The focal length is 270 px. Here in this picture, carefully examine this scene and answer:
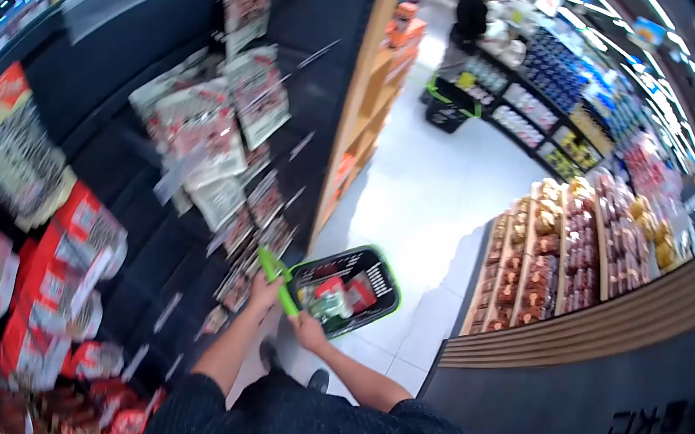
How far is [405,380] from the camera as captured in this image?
4.735ft

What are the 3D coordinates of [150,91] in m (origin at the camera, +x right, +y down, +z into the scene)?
(-0.445, -0.294, 0.443)

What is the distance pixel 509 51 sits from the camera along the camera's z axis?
217.0 cm

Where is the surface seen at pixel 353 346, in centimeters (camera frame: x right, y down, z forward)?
(4.6, 78.8, 151.1)

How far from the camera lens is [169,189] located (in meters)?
0.309

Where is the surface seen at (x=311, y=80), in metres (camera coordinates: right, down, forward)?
(-0.087, -0.348, 0.621)

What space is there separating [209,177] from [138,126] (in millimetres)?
233

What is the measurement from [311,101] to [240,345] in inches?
24.32

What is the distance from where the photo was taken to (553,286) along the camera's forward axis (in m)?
1.057

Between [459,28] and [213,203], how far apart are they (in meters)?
2.722

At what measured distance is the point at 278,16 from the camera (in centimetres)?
50.9

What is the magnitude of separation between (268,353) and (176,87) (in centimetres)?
137.6

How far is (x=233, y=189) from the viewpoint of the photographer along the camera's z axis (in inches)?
32.71

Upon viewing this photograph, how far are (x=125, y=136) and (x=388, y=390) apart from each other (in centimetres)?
79.0

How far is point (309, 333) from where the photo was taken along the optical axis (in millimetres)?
579

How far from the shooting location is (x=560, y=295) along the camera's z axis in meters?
0.904

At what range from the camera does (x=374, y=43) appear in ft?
1.627
